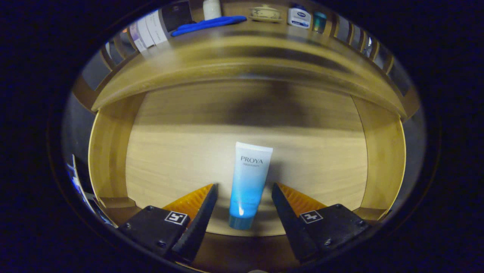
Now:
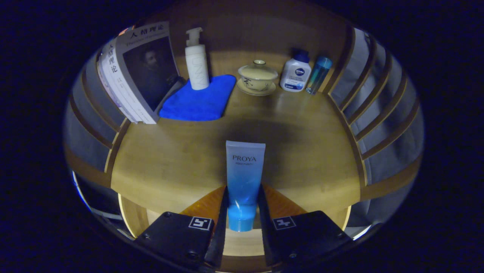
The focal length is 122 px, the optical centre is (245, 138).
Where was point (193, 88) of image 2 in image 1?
[206, 19]
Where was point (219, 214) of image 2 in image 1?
on the gripper
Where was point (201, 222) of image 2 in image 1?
on the gripper
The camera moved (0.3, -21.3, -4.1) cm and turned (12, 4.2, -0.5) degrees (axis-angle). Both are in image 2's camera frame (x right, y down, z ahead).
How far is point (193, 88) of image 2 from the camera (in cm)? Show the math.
Match in image 1: (206, 19)
Lens distortion: too large to triangulate
Depth ≈ 23.5 cm
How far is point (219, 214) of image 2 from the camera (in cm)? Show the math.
Match in image 1: it moves with the camera, so can't triangulate
Depth ≈ 7.5 cm
